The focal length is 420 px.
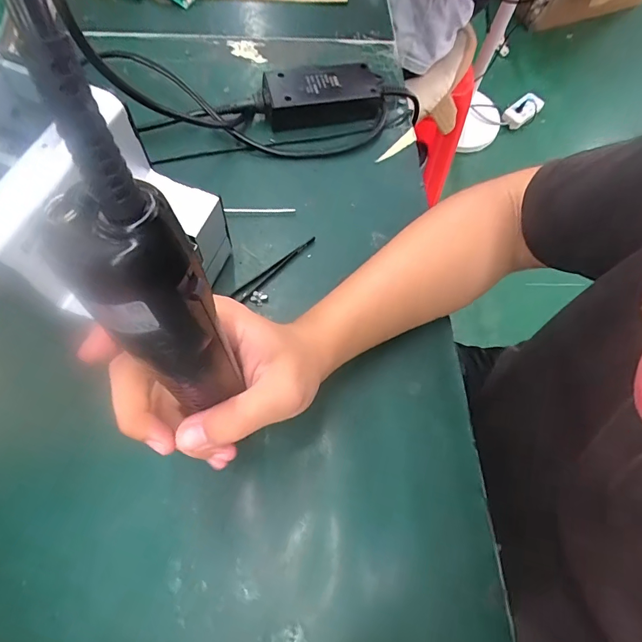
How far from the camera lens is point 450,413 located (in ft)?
1.126

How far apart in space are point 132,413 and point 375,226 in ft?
0.961

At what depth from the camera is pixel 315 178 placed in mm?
416

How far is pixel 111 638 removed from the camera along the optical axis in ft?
0.880

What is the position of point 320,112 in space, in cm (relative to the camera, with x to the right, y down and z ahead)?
(0.0, -21.6, 43.2)

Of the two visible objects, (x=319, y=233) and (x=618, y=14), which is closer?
(x=319, y=233)

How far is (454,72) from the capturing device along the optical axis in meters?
0.836

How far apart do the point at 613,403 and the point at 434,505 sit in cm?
14.4

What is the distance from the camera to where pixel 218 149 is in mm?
427

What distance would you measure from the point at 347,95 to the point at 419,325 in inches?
10.04

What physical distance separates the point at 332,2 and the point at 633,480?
1.935 feet

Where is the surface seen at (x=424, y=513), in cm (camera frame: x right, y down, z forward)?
(7.8, 14.6, 31.6)

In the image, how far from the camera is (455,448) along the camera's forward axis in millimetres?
333

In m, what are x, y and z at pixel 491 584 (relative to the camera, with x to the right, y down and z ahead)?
(0.122, 0.189, 0.299)

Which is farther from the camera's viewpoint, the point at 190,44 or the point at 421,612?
the point at 190,44

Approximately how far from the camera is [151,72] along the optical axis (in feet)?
1.456

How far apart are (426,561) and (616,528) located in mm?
125

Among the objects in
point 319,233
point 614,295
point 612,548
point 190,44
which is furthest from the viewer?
point 190,44

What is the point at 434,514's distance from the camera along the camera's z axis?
316 mm

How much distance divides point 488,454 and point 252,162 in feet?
1.179

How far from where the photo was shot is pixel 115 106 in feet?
0.856

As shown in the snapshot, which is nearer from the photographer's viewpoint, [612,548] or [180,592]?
[612,548]

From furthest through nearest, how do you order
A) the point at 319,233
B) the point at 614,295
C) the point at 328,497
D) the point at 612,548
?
the point at 319,233 → the point at 328,497 → the point at 614,295 → the point at 612,548
